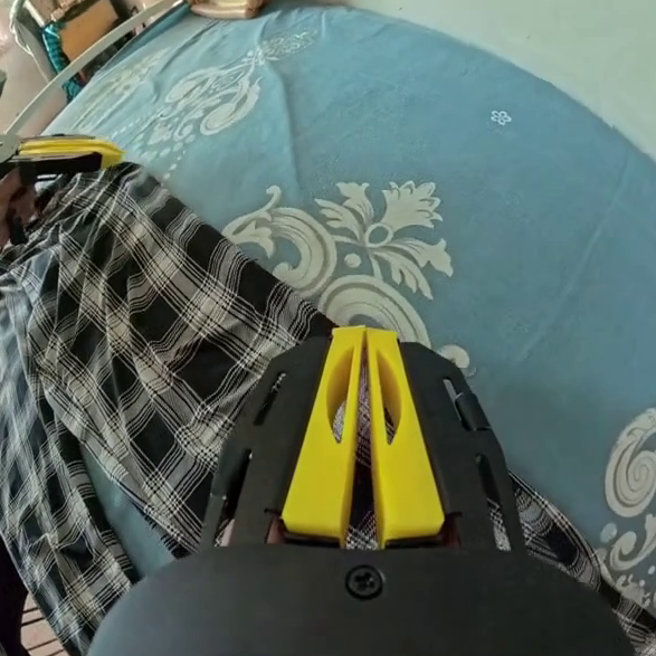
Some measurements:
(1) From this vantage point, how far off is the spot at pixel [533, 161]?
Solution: Approximately 0.254 m
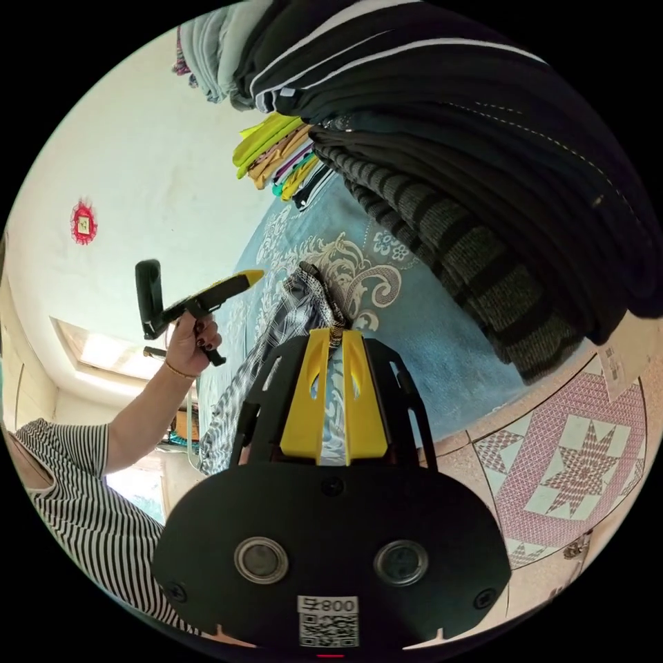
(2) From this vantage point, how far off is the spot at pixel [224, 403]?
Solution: Approximately 0.640 m
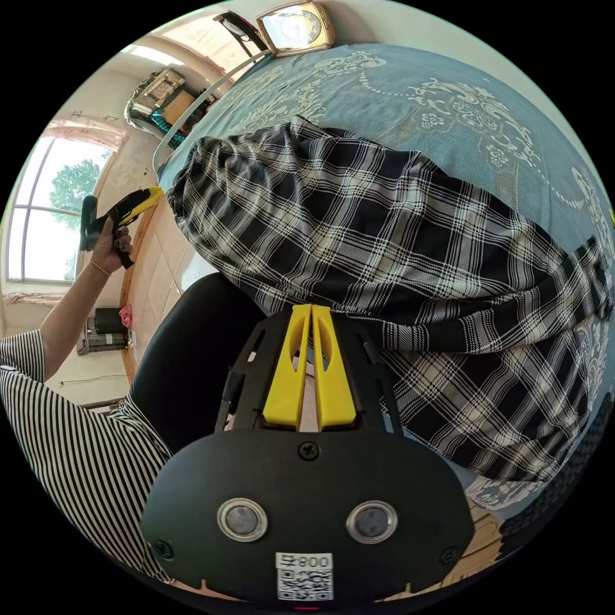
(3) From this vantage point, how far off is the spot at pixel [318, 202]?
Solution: Approximately 0.211 m
